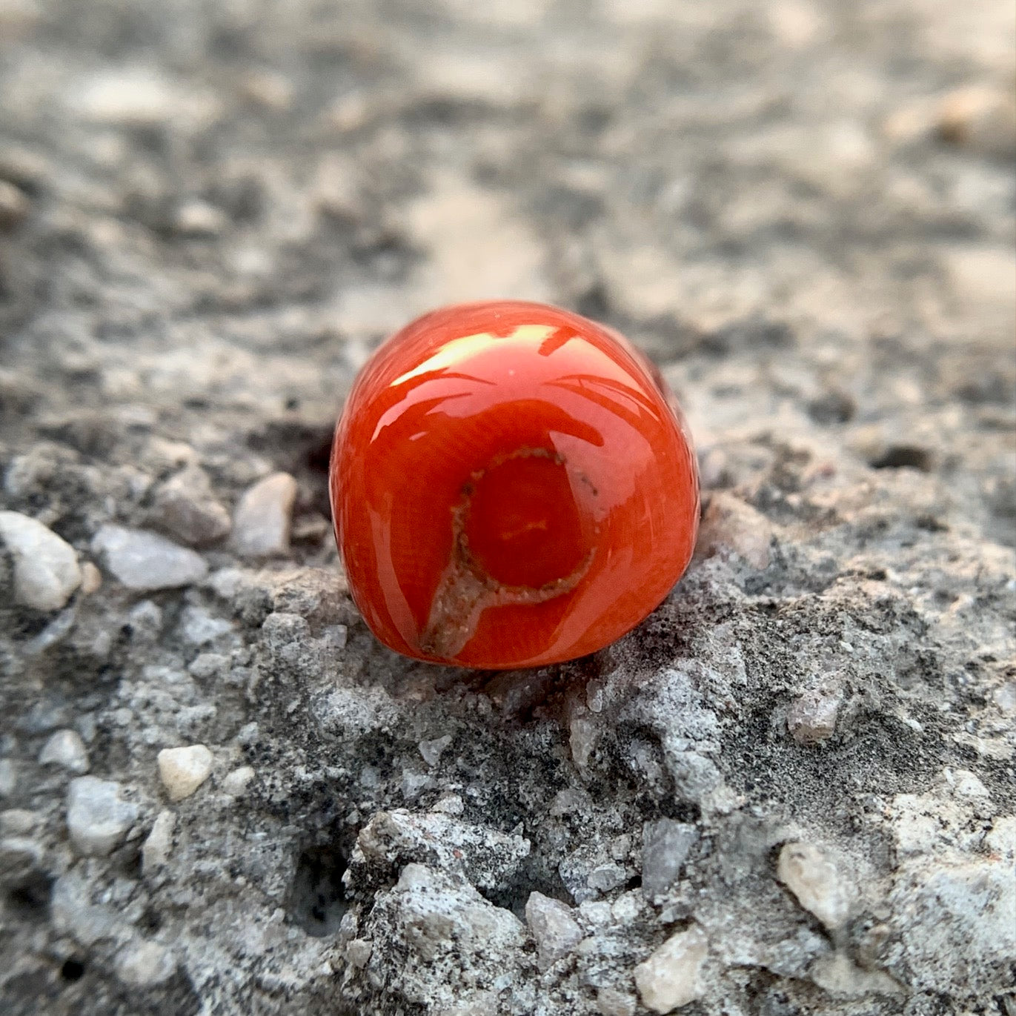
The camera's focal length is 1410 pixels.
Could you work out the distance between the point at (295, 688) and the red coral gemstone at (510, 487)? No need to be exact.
About 1 centimetre.

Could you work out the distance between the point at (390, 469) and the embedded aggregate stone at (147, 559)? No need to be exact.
About 1 centimetre.

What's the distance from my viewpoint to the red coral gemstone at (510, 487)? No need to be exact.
About 4 centimetres from the camera.

